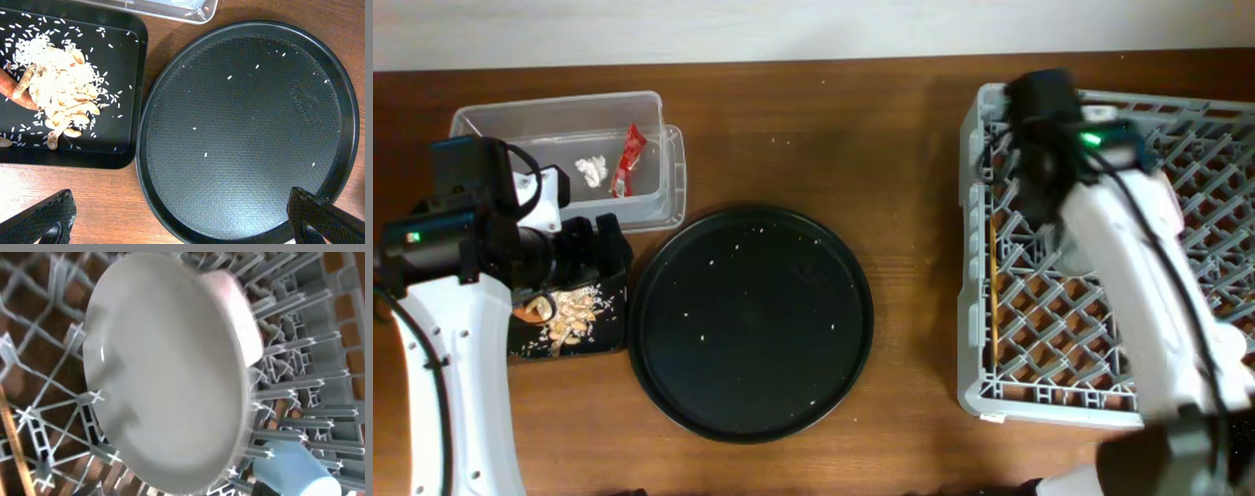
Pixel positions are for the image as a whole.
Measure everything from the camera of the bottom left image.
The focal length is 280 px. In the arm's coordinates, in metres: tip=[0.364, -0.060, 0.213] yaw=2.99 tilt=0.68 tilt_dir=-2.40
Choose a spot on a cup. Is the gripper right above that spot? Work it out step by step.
Cup: pixel (299, 484)
Where the gripper would land: (79, 443)
Gap right in the picture ≈ 0.222 m
Gap up in the picture ≈ -0.045 m
Picture right, in the arm's axes = (cos(yaw), sin(yaw)) = (cos(2.99), sin(2.99)) = (-0.989, 0.151)
Picture up, in the arm's axes = (-sin(yaw), cos(yaw)) = (-0.151, -0.989)
Move = gap right × picture right + gap up × picture up = 0.222 × (-0.989, 0.151) + (-0.045) × (-0.151, -0.989) = (-0.213, 0.078) m
New position = tip + move = (0.364, -0.060) + (-0.213, 0.078) = (0.151, 0.018) m
Length of the move = √((-0.213)² + 0.078²) = 0.227 m
Lined up (within 0.02 m)? 0.227 ≥ 0.02, so no
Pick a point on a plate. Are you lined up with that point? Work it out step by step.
Plate: pixel (168, 369)
Where the gripper would land: (79, 443)
Gap right in the picture ≈ 0.054 m
Gap up in the picture ≈ 0.067 m
Picture right, in the arm's axes = (cos(yaw), sin(yaw)) = (cos(2.99), sin(2.99)) = (-0.989, 0.151)
Picture up, in the arm's axes = (-sin(yaw), cos(yaw)) = (-0.151, -0.989)
Move = gap right × picture right + gap up × picture up = 0.054 × (-0.989, 0.151) + 0.067 × (-0.151, -0.989) = (-0.064, -0.058) m
New position = tip + move = (0.364, -0.060) + (-0.064, -0.058) = (0.300, -0.118) m
Length of the move = √((-0.064)² + (-0.058)²) = 0.086 m
Lined up (within 0.02 m)? 0.086 ≥ 0.02, so no
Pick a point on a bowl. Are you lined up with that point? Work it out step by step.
Bowl: pixel (238, 310)
Where the gripper would land: (79, 443)
Gap right in the picture ≈ 0.117 m
Gap up in the picture ≈ 0.124 m
Picture right, in the arm's axes = (cos(yaw), sin(yaw)) = (cos(2.99), sin(2.99)) = (-0.989, 0.151)
Picture up, in the arm's axes = (-sin(yaw), cos(yaw)) = (-0.151, -0.989)
Move = gap right × picture right + gap up × picture up = 0.117 × (-0.989, 0.151) + 0.124 × (-0.151, -0.989) = (-0.134, -0.105) m
New position = tip + move = (0.364, -0.060) + (-0.134, -0.105) = (0.230, -0.165) m
Length of the move = √((-0.134)² + (-0.105)²) = 0.170 m
Lined up (within 0.02 m)? 0.170 ≥ 0.02, so no
